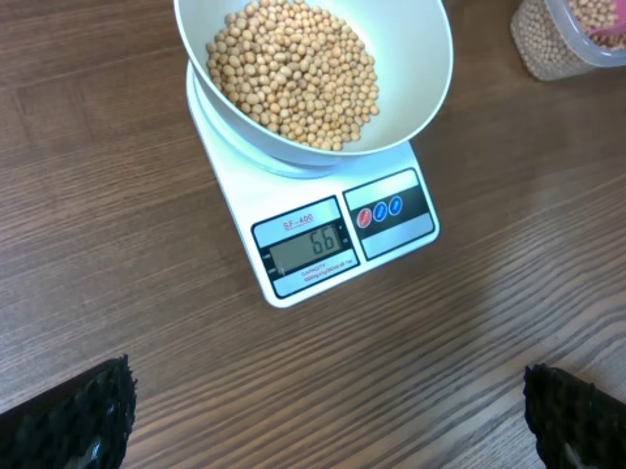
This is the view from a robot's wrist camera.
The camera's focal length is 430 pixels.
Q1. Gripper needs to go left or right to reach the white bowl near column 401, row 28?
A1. right

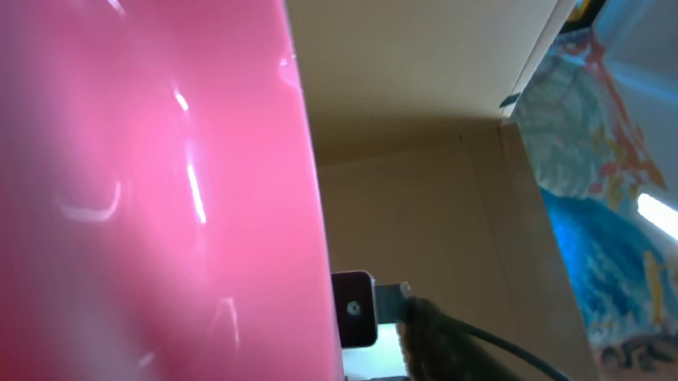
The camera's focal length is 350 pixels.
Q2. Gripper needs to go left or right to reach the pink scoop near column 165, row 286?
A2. left

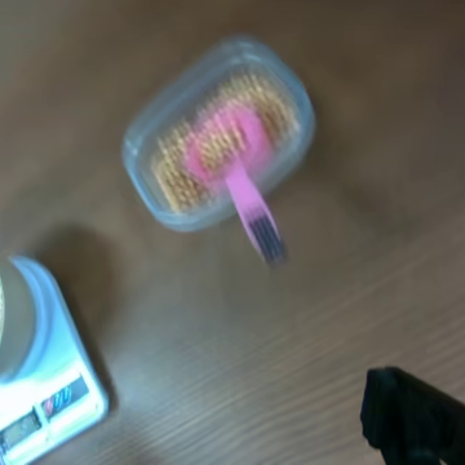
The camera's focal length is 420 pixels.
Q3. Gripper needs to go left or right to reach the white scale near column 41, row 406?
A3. left

